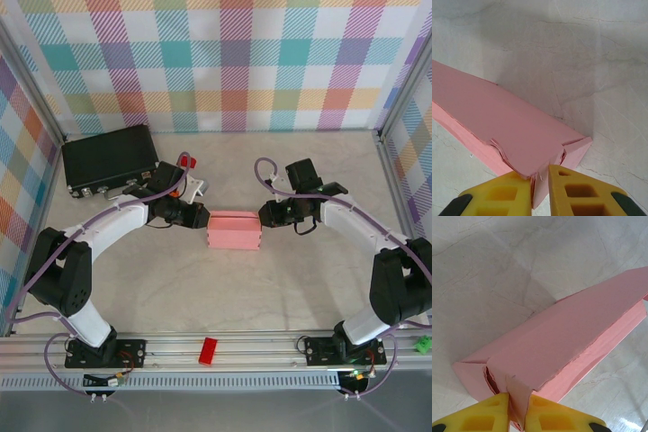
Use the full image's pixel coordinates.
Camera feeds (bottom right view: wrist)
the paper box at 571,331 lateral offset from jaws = 3 centimetres to the right.
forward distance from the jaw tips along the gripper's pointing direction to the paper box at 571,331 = 2 centimetres.
